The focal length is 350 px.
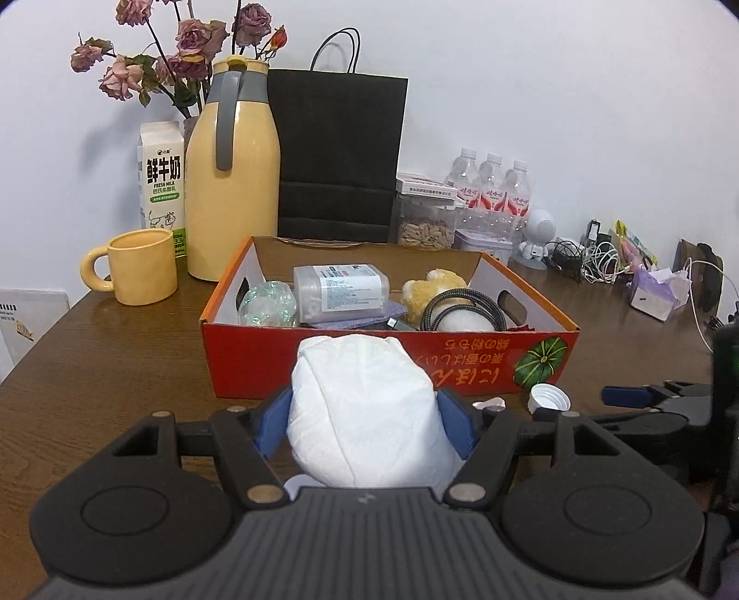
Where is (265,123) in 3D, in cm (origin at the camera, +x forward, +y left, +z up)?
(40.2, 13.6, 24.9)

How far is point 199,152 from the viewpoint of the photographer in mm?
373

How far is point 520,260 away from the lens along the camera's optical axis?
731 mm

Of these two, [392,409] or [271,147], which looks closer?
[392,409]

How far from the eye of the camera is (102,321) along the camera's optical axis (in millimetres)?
324

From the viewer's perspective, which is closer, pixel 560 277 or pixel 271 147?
pixel 271 147

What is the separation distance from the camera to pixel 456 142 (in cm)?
64.4

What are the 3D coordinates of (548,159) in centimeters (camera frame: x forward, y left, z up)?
(67.5, -42.4, 35.0)

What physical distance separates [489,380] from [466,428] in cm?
19.7

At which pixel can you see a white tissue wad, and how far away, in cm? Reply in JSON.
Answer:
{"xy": [364, 415], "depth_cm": 12.3}

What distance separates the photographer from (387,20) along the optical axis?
508mm

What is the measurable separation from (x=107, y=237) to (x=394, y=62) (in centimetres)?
73.4

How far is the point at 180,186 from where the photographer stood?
0.478 meters

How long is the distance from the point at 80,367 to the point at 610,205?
111.8 centimetres

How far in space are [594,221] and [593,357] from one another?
1.784 feet

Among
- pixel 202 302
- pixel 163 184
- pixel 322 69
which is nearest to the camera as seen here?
pixel 202 302

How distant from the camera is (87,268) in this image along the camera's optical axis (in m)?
0.341

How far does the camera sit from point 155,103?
0.516m
